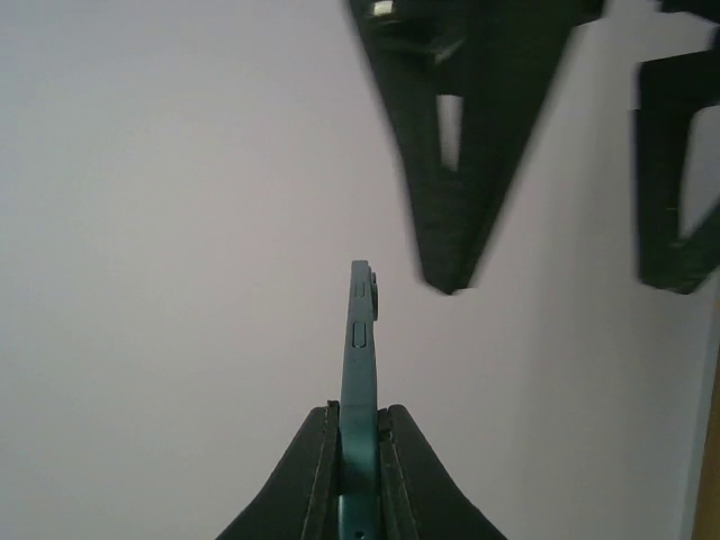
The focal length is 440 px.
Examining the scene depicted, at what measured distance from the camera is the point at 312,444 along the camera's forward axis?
74 millimetres

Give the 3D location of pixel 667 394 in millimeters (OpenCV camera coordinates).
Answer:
(358, 138, 505)

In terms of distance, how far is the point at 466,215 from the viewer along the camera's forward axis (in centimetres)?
8.8

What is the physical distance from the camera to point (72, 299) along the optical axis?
19.71 inches

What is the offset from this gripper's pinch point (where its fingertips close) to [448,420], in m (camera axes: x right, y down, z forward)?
(0.103, 0.134, 0.414)

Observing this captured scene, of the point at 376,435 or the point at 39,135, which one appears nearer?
the point at 376,435

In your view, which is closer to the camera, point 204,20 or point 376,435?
point 376,435

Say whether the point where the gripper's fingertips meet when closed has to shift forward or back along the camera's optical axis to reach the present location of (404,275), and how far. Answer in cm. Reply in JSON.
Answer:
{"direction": "forward", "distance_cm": 40.1}

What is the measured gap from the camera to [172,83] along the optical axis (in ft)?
1.598

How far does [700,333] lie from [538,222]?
22.7 centimetres

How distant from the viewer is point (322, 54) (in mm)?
486

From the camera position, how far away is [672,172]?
136mm

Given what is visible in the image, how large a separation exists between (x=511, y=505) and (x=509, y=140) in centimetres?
54.8

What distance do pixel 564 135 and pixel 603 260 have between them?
148 mm

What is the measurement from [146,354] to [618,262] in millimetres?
548

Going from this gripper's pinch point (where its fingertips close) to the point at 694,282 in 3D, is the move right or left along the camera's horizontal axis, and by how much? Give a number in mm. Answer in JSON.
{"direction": "right", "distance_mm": 99}

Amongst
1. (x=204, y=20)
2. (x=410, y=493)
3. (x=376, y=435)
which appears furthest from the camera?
(x=204, y=20)

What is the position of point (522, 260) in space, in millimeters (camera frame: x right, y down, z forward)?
(186, -16, 499)

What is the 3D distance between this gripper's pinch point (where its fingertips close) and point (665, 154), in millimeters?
127

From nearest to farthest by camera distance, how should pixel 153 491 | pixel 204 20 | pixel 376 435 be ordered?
pixel 376 435
pixel 204 20
pixel 153 491

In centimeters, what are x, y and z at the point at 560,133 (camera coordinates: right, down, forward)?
(22.7, -15.8, 49.1)

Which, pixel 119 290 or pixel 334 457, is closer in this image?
pixel 334 457

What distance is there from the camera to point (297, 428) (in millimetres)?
508

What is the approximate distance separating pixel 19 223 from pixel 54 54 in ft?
0.631

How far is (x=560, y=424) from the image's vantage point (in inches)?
20.02

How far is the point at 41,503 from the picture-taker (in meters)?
0.515

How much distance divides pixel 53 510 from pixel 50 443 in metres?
0.080
